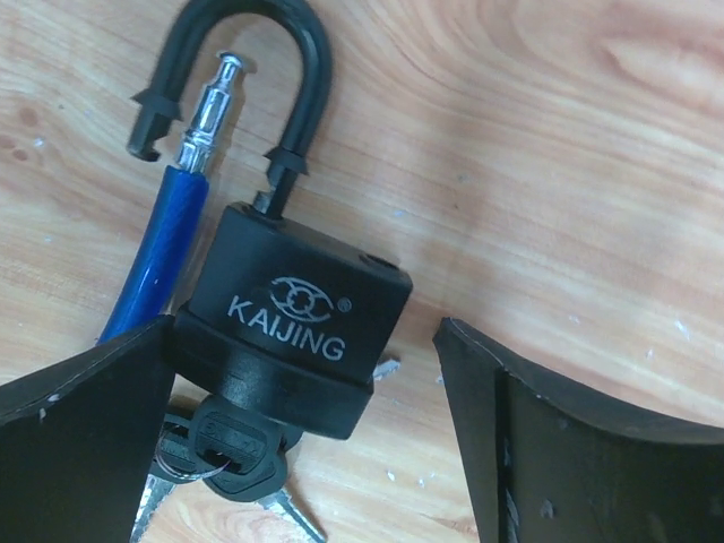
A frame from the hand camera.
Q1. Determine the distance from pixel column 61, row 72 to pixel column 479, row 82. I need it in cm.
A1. 11.3 centimeters.

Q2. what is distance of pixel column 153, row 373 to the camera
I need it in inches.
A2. 4.7 inches.

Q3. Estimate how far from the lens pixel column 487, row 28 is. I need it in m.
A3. 0.128 meters.

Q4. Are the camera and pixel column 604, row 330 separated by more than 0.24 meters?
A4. No.

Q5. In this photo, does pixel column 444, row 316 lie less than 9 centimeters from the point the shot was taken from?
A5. No.

